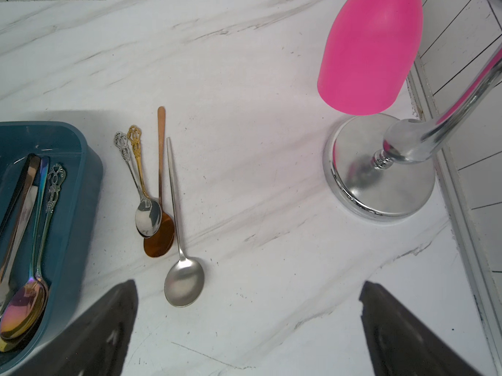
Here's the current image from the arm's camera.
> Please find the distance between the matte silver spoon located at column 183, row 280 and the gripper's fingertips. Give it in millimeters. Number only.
230
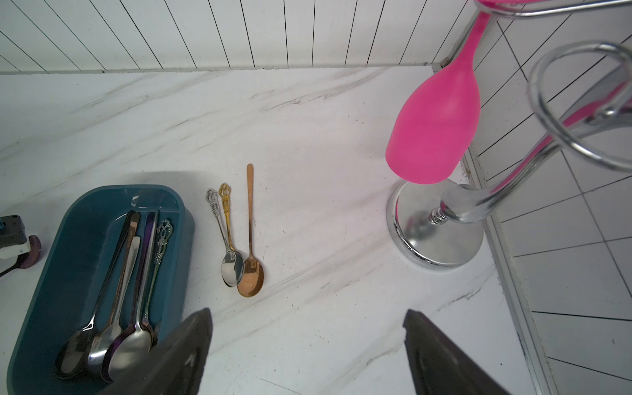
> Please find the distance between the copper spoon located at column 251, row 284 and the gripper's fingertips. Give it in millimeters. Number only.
239
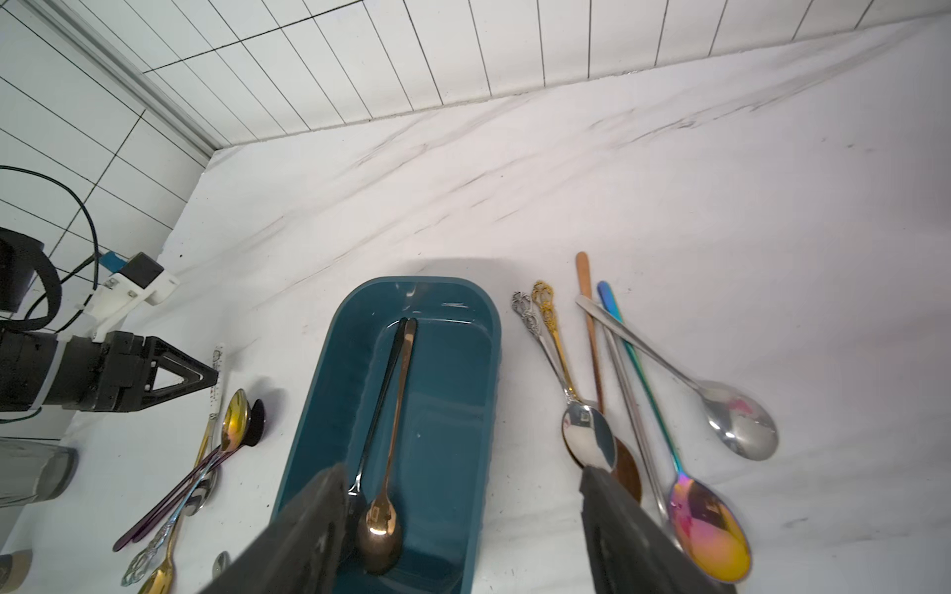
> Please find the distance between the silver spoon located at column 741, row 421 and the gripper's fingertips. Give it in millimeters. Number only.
253
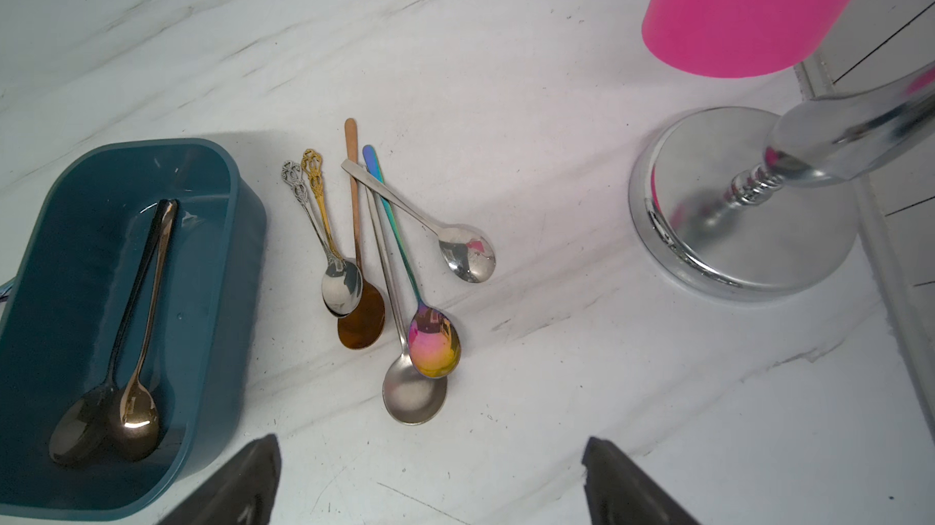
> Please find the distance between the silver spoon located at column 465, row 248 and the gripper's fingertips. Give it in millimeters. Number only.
203
